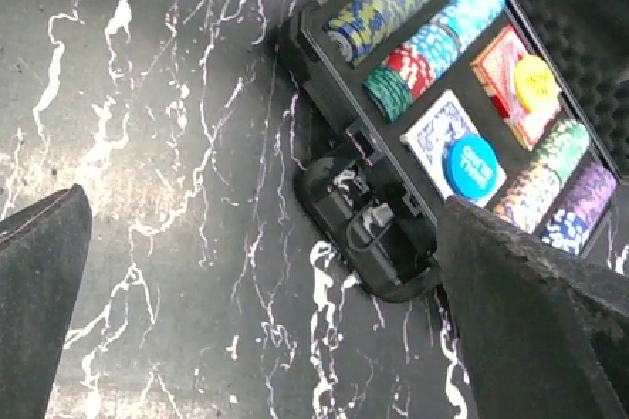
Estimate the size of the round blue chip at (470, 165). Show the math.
Actual size ≈ 5.2 cm
Opposite edges: (455, 141), (489, 197)
Apparent size = sqrt((489 - 455)^2 + (197 - 141)^2) = 66 px
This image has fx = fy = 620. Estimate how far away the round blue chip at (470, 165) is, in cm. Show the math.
Depth = focal length * actual size / apparent size = 620 * 5.2 / 66 = 48.8 cm
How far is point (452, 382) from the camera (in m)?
0.522
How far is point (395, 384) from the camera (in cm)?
49.2
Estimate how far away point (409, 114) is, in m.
0.478
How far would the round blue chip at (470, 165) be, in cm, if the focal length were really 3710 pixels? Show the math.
Depth = focal length * actual size / apparent size = 3710 * 5.2 / 66 = 292.3 cm
